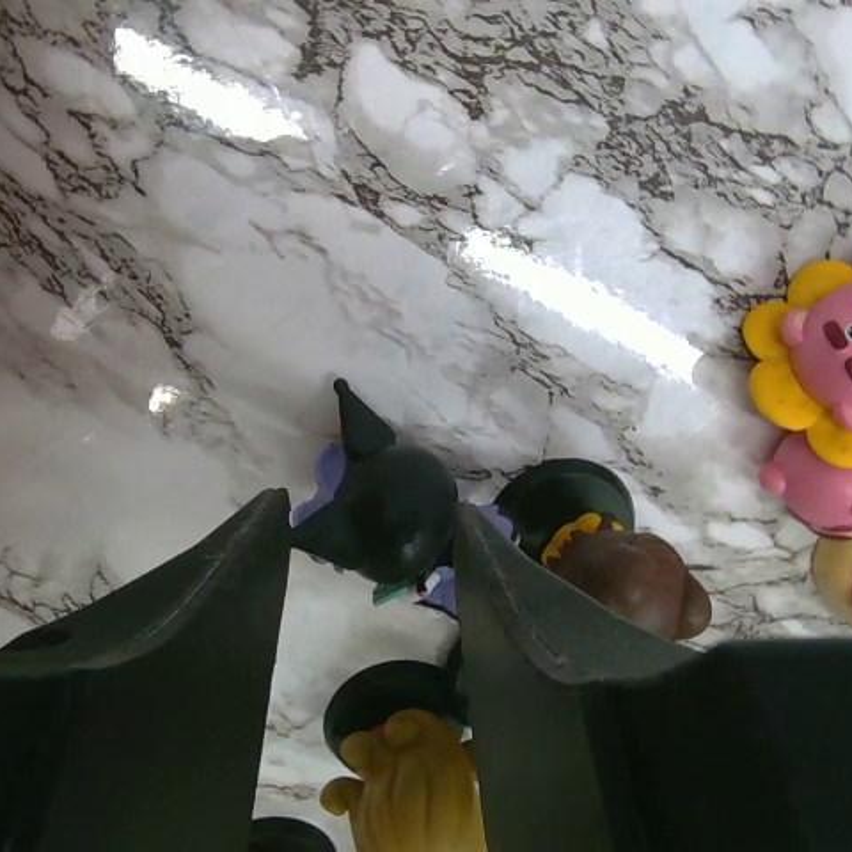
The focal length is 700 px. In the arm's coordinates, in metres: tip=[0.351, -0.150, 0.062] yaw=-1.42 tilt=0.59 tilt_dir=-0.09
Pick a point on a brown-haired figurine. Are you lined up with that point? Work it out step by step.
Brown-haired figurine: at (570, 510)
Where the gripper would land: (356, 489)
Offset right in the picture ≈ 0.063 m
Offset up in the picture ≈ -0.019 m
Picture right, in the arm's axes = (cos(yaw), sin(yaw)) = (cos(-1.42), sin(-1.42)) = (0.150, -0.989)
Picture up, in the arm's axes = (-sin(yaw), cos(yaw)) = (0.989, 0.150)
Move = offset right × picture right + offset up × picture up = 0.063 × (0.150, -0.989) + (-0.019) × (0.989, 0.150) = (-0.009, -0.065) m
New position = tip + move = (0.351, -0.150) + (-0.009, -0.065) = (0.342, -0.215) m
Length of the move = √((-0.009)² + (-0.065)²) = 0.066 m
Lined up (within 0.02 m)? 0.066 ≥ 0.02, so no
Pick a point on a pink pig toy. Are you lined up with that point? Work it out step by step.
Pink pig toy: at (845, 504)
Where the gripper would land: (356, 489)
Offset right in the picture ≈ 0.127 m
Offset up in the picture ≈ -0.010 m
Picture right, in the arm's axes = (cos(yaw), sin(yaw)) = (cos(-1.42), sin(-1.42)) = (0.150, -0.989)
Picture up, in the arm's axes = (-sin(yaw), cos(yaw)) = (0.989, 0.150)
Move = offset right × picture right + offset up × picture up = 0.127 × (0.150, -0.989) + (-0.010) × (0.989, 0.150) = (0.009, -0.127) m
New position = tip + move = (0.351, -0.150) + (0.009, -0.127) = (0.360, -0.277) m
Length of the move = √(0.009² + (-0.127)²) = 0.127 m
Lined up (within 0.02 m)? 0.127 ≥ 0.02, so no
